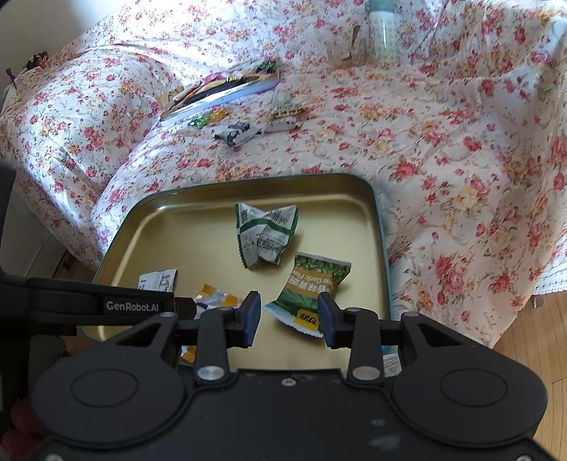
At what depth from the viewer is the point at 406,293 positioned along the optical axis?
0.676 ft

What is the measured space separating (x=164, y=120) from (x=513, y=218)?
68.8cm

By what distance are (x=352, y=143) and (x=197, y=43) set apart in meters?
0.582

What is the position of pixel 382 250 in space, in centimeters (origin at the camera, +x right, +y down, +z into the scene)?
(7.8, 1.5, 21.4)

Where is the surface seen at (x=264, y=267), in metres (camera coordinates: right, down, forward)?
(-0.025, 0.034, 0.256)

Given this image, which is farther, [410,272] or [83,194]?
[83,194]

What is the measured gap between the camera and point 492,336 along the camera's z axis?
0.218 meters

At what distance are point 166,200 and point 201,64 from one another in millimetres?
529

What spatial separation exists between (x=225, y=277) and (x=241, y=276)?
0.054 feet

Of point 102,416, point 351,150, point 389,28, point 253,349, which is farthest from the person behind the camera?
point 389,28

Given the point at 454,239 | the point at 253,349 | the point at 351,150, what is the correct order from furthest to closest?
the point at 351,150 > the point at 454,239 > the point at 253,349

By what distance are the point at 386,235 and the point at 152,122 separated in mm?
683

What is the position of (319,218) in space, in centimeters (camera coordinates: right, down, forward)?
(3.1, -1.5, 27.9)

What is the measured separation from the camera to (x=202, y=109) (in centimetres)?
52.2

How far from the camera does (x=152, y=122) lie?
62.4 cm

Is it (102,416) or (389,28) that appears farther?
(389,28)

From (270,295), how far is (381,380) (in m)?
0.189

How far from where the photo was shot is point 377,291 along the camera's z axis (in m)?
0.211

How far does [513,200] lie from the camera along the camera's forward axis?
231 mm

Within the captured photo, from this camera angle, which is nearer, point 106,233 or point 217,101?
point 106,233

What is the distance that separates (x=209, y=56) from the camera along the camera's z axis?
607mm

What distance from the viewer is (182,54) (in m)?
0.582

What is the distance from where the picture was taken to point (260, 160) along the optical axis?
0.333 m
